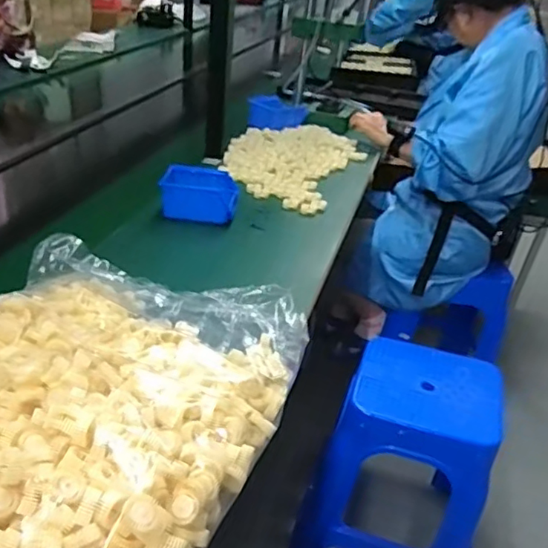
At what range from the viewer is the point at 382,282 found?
1691 millimetres

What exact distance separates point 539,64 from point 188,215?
0.923 m

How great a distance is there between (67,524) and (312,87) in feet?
5.406

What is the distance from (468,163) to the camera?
4.754 ft

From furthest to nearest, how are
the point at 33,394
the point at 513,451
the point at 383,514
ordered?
the point at 513,451, the point at 383,514, the point at 33,394

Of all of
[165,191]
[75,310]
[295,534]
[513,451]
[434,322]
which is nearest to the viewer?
[75,310]

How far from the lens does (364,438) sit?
113.9cm

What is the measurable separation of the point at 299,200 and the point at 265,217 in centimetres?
9.5

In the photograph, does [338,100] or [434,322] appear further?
[434,322]

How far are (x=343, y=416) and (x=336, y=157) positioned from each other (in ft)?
2.204

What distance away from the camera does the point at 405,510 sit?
1529 mm

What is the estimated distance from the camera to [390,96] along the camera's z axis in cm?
221.5

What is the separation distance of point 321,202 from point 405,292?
0.525 m

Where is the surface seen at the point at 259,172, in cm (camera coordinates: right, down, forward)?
(-4.0, -22.5, 136.2)

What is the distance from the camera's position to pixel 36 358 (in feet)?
1.850

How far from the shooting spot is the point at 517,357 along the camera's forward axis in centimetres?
219.0

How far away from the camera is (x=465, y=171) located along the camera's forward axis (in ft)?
4.779

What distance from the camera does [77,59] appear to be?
8.149 feet

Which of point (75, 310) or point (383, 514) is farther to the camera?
point (383, 514)

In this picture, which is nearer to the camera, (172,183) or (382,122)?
(172,183)

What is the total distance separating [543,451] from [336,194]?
111.2 centimetres

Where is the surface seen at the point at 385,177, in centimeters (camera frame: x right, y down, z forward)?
(33.6, -28.9, 190.8)

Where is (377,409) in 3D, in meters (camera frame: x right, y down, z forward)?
(0.207, 0.277, 1.153)
